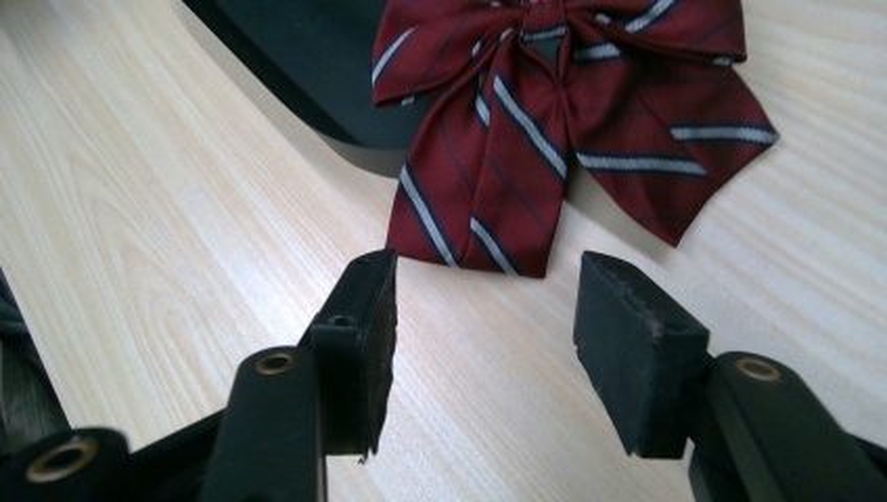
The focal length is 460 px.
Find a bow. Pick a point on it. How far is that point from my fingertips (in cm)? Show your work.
Where the fingertips would meet: at (478, 277), depth ~ 11.2 cm
Bow: at (632, 105), depth ~ 15.8 cm
Ahead = object depth - fingertip depth = 15.8 - 11.2 = 4.6 cm
Right of the fingertips ~ 5.8 cm
Down from the fingertips ~ -5.7 cm
Straight-line distance = sqrt(ahead**2 + right**2 + down**2) = sqrt(4.6**2 + 5.8**2 + (-5.7)**2) = 9.3 cm
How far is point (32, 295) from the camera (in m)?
0.252
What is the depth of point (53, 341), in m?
0.238
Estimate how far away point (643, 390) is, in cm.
7.2
